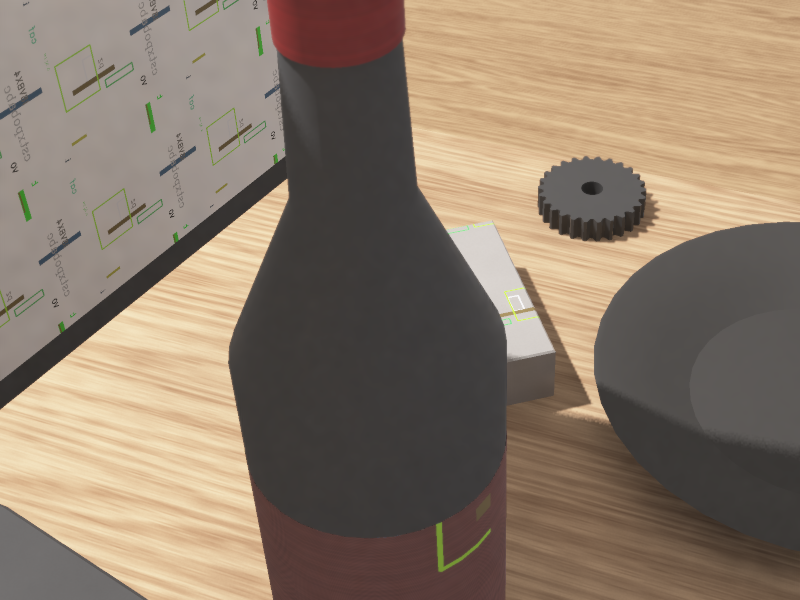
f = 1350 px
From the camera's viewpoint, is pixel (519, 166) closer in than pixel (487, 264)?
No
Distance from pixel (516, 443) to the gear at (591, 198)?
6in
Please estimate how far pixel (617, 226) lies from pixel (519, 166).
3in
